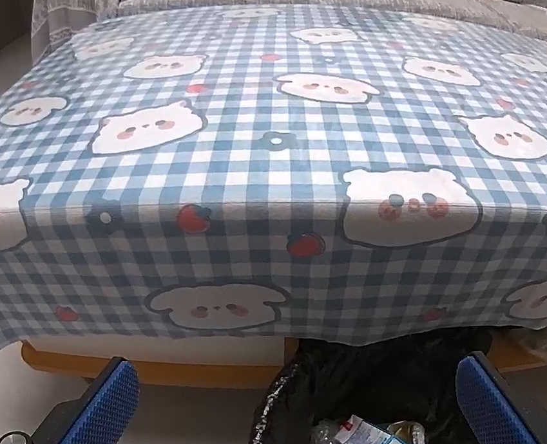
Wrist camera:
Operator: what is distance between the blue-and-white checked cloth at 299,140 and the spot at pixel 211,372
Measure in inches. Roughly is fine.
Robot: 13
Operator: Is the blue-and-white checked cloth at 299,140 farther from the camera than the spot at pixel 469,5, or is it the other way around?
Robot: spot at pixel 469,5
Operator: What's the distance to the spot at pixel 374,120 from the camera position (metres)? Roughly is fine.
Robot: 0.34
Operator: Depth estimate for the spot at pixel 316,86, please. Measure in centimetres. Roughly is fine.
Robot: 39
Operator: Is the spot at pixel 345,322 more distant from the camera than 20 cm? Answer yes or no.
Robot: Yes
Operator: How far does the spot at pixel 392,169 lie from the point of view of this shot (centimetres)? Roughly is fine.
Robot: 29
